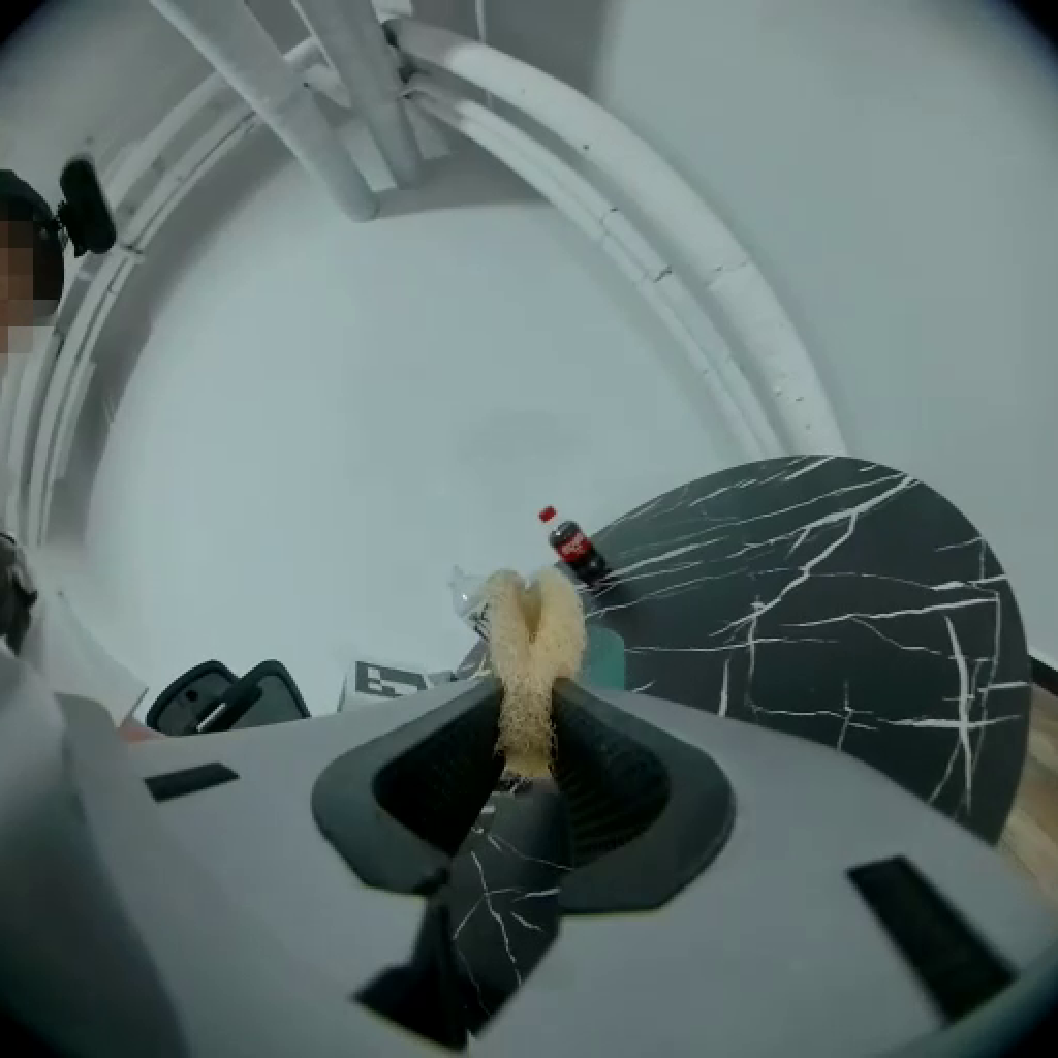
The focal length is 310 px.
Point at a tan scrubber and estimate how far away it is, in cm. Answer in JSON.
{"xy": [540, 660], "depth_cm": 10.8}
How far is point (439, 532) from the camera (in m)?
0.930
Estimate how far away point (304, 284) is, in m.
0.750
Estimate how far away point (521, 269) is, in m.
0.769
